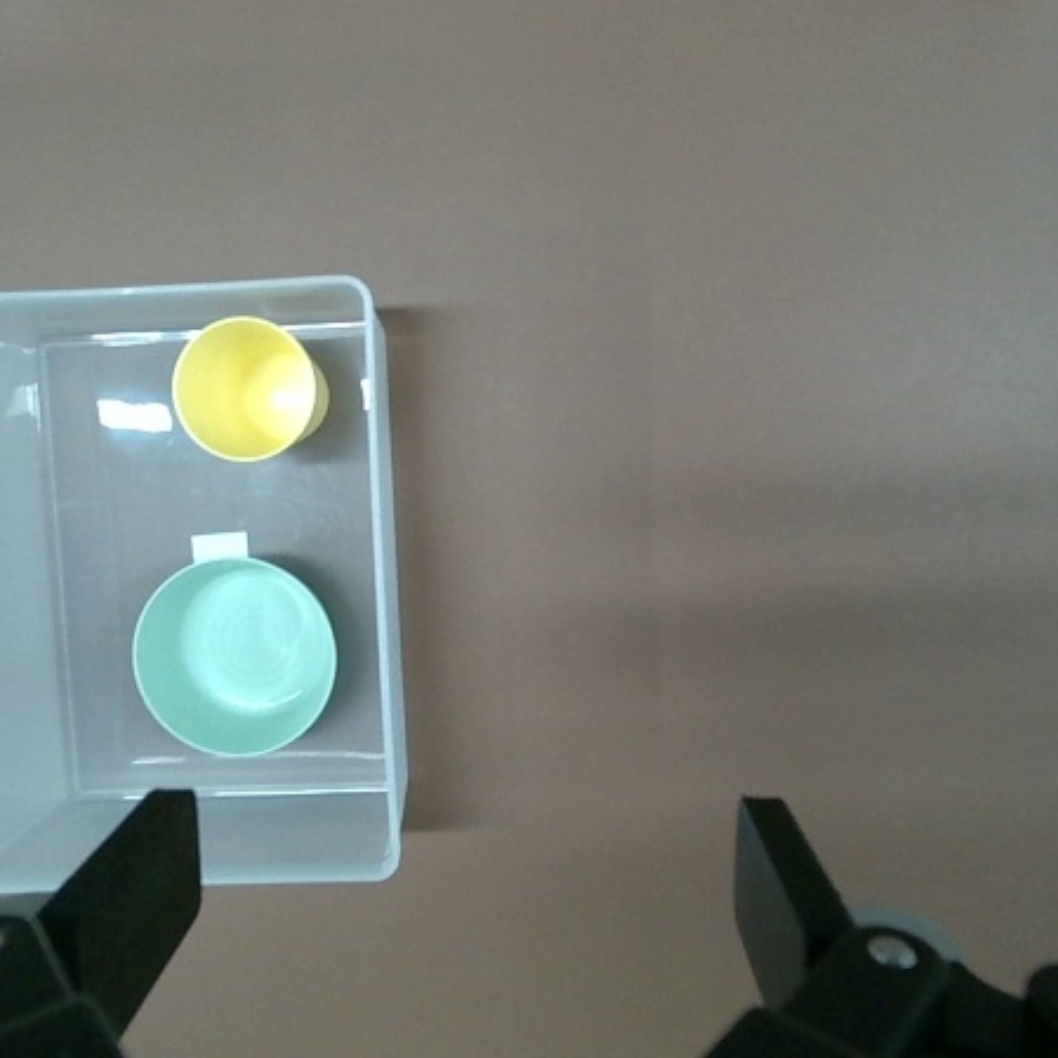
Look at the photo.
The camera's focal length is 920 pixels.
> Would the centre of the photo get closer to the mint-green bowl at x=234, y=651 if the mint-green bowl at x=234, y=651 were nudged slightly rightward?
yes
> Poking the yellow cup at x=246, y=387 so it moves toward the image's vertical centre line: left or right side?
left
> Which side of centre would the mint-green bowl at x=234, y=651 appear on in a copy of this photo wrongly mirrored left-to-right once, left or right?
right
